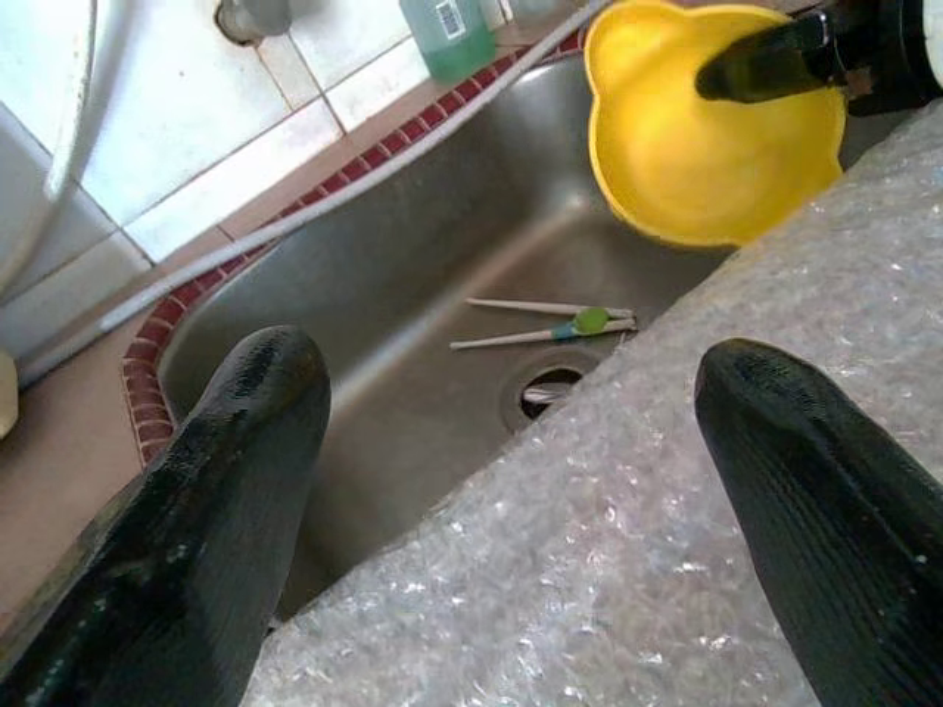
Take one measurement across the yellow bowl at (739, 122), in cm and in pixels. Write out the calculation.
True size: about 10.9 cm
Edge pixels: (591, 122), (843, 122)
Size in pixels = 843 - 591 = 252 px
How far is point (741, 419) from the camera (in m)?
0.087
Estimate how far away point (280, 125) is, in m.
0.487
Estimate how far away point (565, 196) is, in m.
0.547
